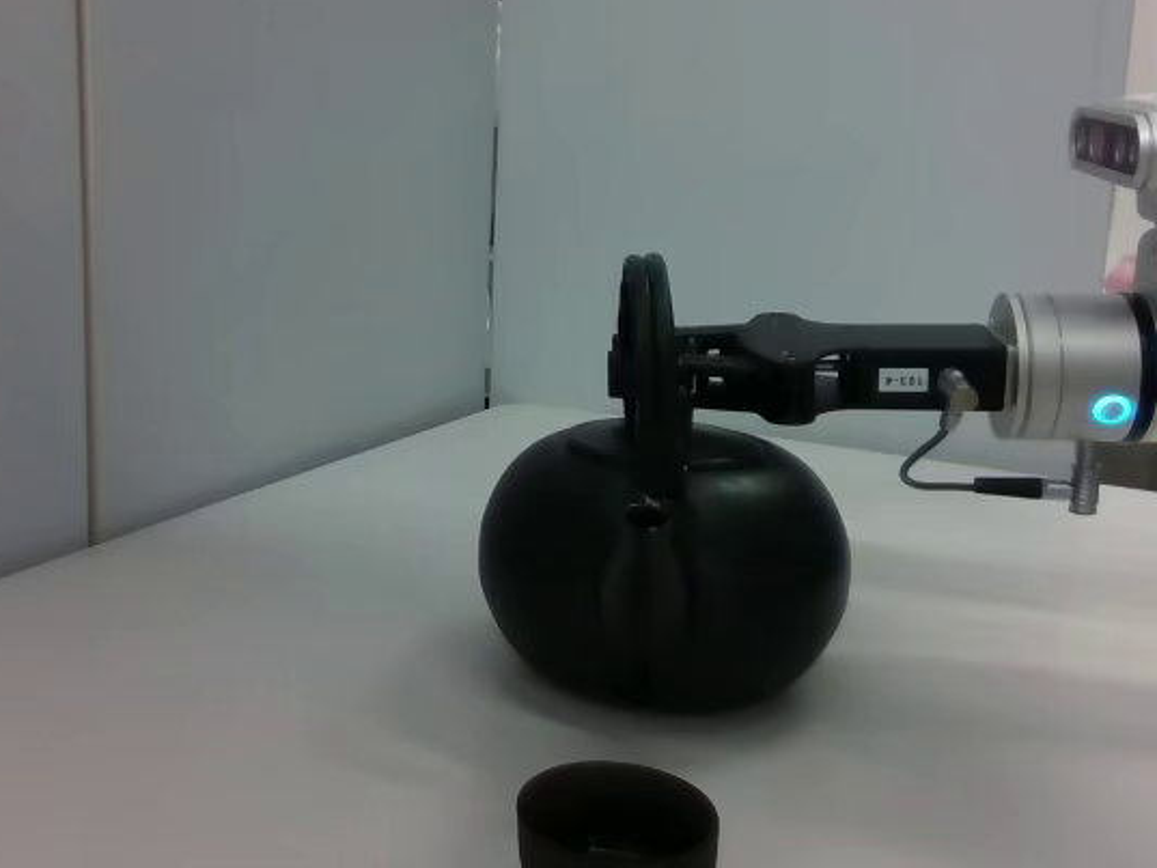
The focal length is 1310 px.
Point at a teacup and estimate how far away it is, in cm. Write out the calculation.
Pixel: (617, 828)
Opposite edges: (518, 814), (716, 814)
Apparent size = 716 - 518 = 198 px
True size: about 5.0 cm
Depth = focal length * true size / apparent size = 1310 * 5.0 / 198 = 33.1 cm
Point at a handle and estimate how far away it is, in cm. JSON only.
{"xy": [640, 354], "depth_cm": 44.0}
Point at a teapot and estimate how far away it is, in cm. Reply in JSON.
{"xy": [662, 569], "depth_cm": 40.9}
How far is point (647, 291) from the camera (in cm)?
44.5
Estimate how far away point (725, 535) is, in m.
0.431
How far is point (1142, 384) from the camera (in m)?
0.439
